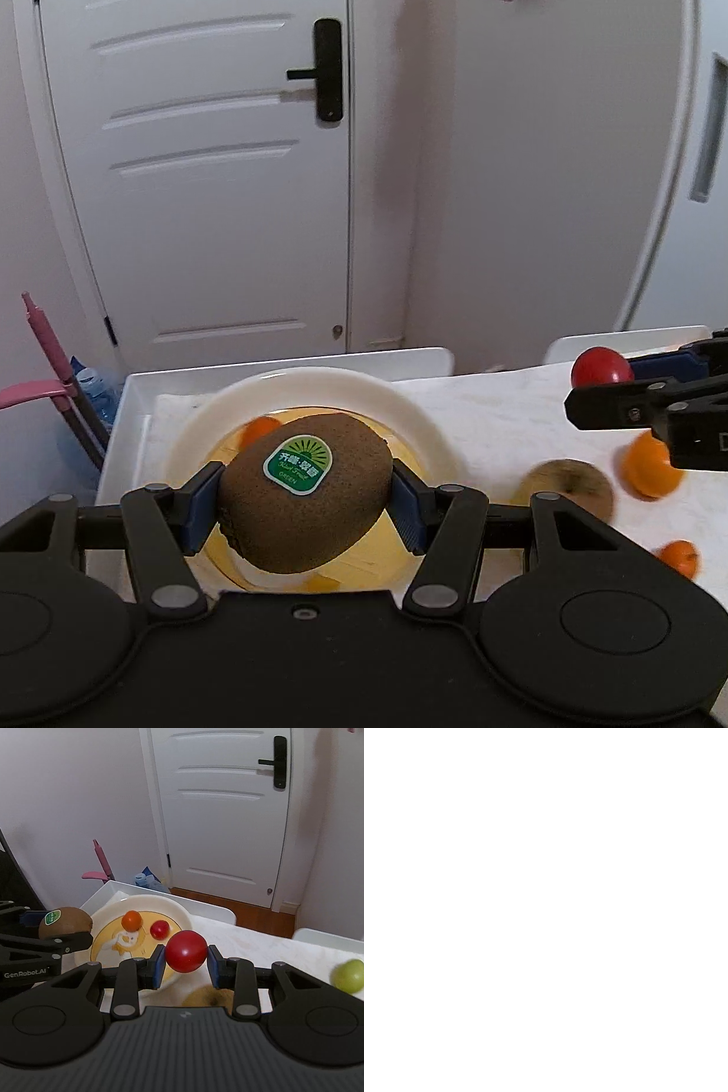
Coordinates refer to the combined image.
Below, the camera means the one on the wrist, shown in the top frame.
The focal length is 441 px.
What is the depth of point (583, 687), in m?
0.036
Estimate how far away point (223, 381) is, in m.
0.349
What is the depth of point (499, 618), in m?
0.052
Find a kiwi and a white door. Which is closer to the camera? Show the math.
Kiwi: pixel (306, 493), depth ≈ 12.0 cm
White door: pixel (217, 156), depth ≈ 101.8 cm
Comparison: 12.0 < 101.8
Answer: kiwi
